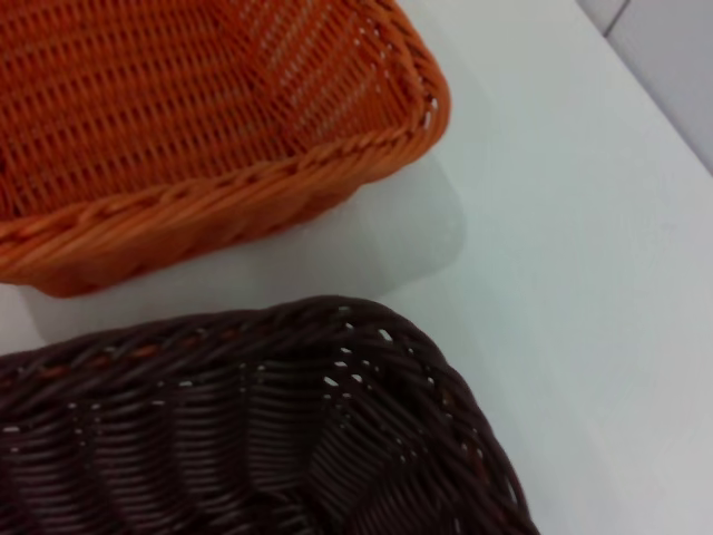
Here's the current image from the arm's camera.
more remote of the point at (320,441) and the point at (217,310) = The point at (217,310)
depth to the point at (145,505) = 22.8 cm
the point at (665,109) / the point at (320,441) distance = 30.9 cm
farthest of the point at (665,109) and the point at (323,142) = The point at (665,109)
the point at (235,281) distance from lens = 30.2 cm
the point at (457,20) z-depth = 41.3 cm
